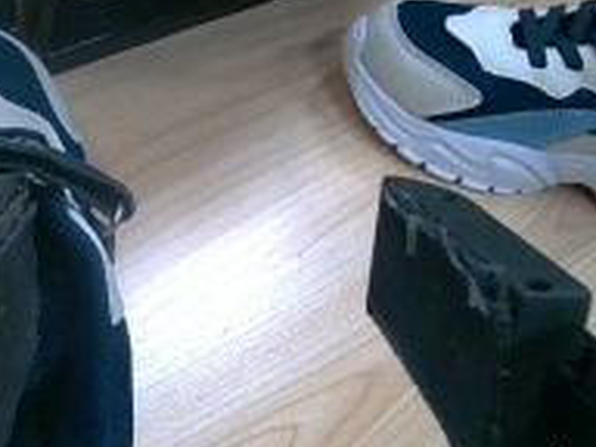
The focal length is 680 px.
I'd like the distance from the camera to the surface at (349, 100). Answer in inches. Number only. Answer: 13.8
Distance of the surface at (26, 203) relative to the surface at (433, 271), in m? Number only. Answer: 0.061
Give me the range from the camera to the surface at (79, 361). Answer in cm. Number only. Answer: 14.0
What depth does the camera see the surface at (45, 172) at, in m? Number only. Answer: 0.145
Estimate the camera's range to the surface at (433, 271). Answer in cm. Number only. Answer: 9.7
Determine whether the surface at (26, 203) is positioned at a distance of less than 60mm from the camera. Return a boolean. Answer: false
